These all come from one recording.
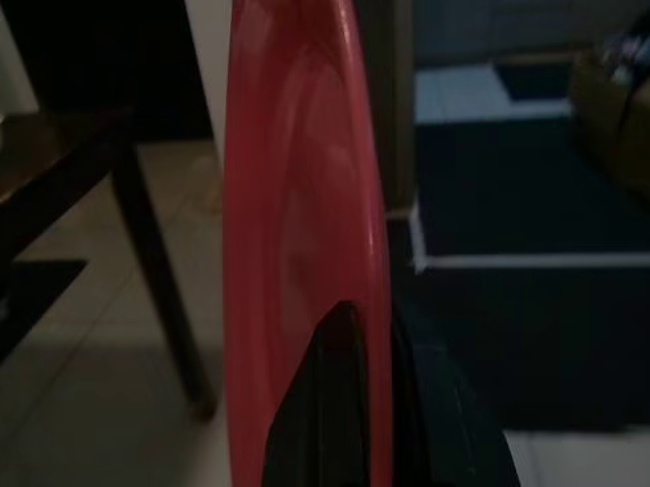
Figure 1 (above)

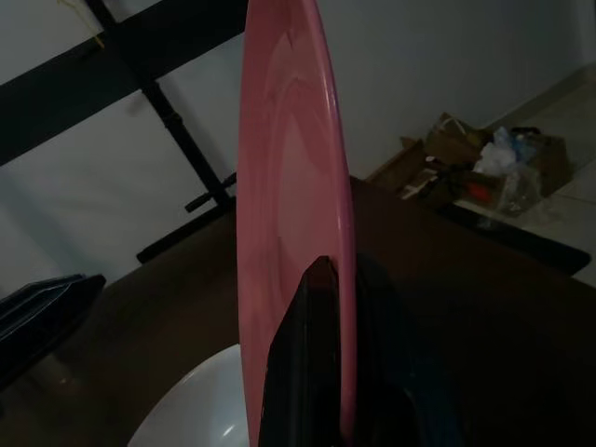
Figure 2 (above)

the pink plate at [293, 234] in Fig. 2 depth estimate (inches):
6.2
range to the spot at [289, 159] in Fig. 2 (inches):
6.2
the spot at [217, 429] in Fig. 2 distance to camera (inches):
9.4
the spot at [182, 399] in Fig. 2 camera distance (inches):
9.7
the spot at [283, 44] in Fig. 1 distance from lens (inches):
6.2
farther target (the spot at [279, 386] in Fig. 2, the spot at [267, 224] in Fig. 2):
spot at [267, 224] in Fig. 2
